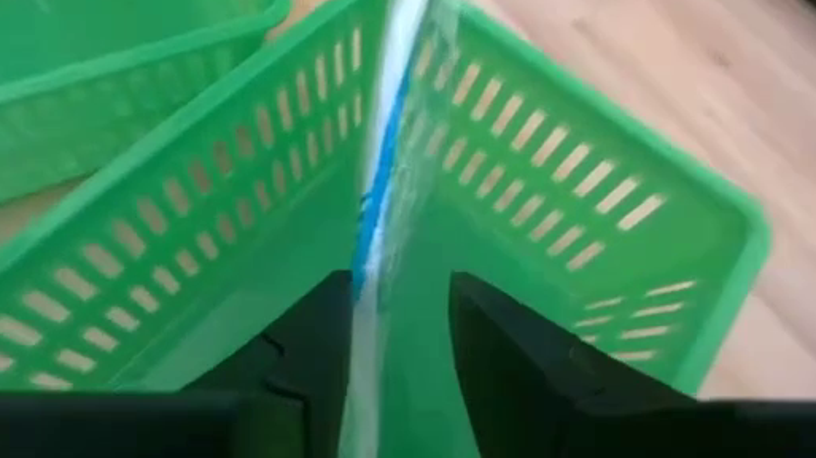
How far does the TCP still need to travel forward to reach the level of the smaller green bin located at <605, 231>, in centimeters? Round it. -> 3 cm.
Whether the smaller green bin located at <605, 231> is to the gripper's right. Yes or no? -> Yes.
